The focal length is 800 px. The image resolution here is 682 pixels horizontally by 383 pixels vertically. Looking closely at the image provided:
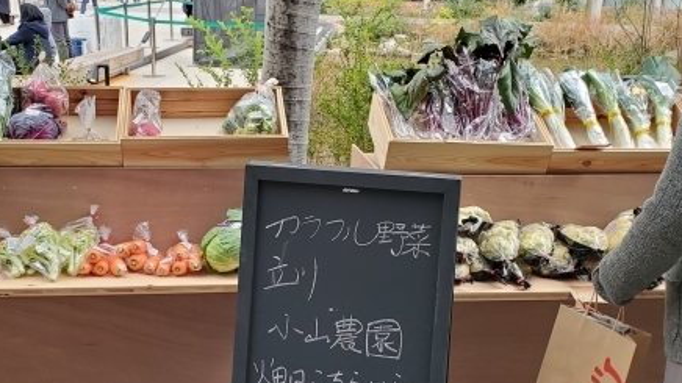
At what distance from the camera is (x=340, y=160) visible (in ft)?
17.2

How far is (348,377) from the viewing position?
2.24 m

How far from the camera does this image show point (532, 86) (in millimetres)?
3330

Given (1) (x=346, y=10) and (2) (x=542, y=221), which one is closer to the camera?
(2) (x=542, y=221)

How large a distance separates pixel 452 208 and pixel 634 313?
143 cm

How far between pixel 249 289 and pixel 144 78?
10.0m

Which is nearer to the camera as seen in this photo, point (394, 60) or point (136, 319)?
point (136, 319)

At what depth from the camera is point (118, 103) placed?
344 centimetres

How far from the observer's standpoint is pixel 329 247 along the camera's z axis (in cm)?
221

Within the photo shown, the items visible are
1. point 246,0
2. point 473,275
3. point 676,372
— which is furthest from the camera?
point 246,0

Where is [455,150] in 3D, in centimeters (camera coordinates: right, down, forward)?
(44, -16, 309)

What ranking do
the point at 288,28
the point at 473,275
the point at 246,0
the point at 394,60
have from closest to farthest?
1. the point at 473,275
2. the point at 288,28
3. the point at 394,60
4. the point at 246,0

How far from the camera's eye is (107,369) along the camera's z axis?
124 inches

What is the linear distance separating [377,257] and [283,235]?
0.87ft

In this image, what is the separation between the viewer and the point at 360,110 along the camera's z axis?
491 centimetres

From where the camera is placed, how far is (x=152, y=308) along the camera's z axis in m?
3.12

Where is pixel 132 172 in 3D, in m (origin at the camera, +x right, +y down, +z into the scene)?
(-0.81, -0.07, 3.09)

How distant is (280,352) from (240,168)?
1.06 meters

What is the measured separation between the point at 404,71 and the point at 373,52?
112 inches

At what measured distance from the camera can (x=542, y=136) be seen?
127 inches

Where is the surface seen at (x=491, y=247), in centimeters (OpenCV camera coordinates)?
(56, 21, 301)

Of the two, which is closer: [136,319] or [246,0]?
[136,319]

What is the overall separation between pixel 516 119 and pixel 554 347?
3.68 ft
